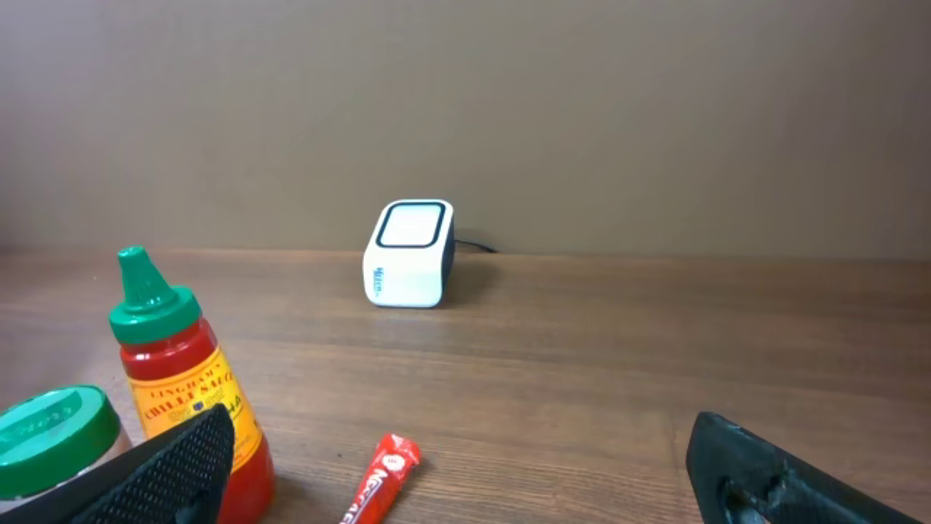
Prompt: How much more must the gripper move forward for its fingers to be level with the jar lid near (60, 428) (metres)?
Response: 0.126 metres

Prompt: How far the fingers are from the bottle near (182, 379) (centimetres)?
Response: 20.7 centimetres

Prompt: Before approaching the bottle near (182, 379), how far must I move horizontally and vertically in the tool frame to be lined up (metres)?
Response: Left 0.145 metres; down 0.085 metres

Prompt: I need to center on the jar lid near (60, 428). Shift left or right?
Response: Left

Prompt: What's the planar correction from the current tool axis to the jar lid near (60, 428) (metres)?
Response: Left 0.226 metres; down 0.124 metres

